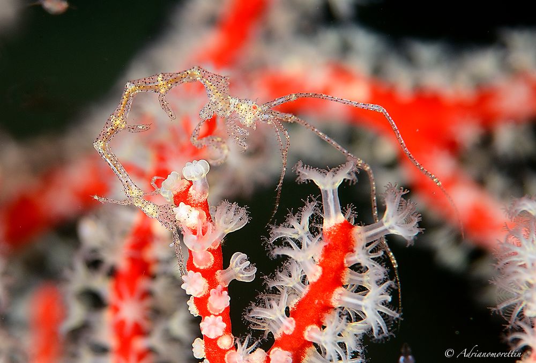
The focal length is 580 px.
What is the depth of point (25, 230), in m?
0.031
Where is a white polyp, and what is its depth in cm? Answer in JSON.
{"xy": [328, 187], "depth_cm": 2.4}
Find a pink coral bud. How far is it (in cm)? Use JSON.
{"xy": [237, 270], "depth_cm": 2.5}
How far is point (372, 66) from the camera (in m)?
0.031
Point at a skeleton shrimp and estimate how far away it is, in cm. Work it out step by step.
Pixel: (235, 130)
Endpoints: (104, 127), (439, 181)
Size in pixels = sqrt((439 - 104)^2 + (181 - 127)^2) = 339 px
Actual size: about 1.7 cm
Distance = focal length * actual size / size in pixels = 580 * 1.7 / 339 = 2.9 cm
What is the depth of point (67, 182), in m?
0.030
